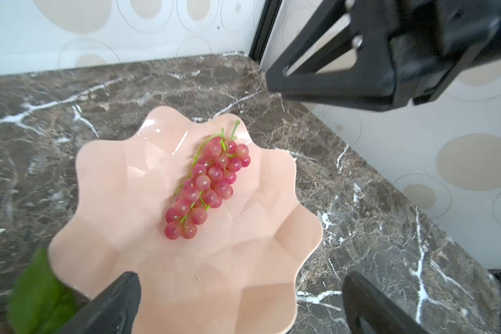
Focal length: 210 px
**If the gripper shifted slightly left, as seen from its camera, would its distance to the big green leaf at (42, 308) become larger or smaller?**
Smaller.

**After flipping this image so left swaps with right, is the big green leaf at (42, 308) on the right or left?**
Right.

